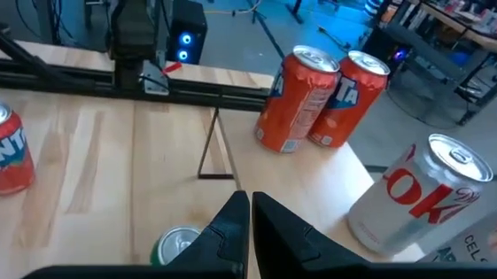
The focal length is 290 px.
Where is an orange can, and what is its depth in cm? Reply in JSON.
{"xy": [306, 80], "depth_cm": 29.9}
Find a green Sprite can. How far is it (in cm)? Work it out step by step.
Pixel: (178, 238)
Opposite edges: (151, 262), (191, 227)
Span in pixels = sqrt((191 - 151)**2 + (262 - 227)**2) = 53 px
Real span ~ 4.9 cm
Depth = focal length * real span / span in pixels = 290 * 4.9 / 53 = 26.8 cm
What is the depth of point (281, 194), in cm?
32.7
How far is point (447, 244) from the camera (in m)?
0.22
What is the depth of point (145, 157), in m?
0.51
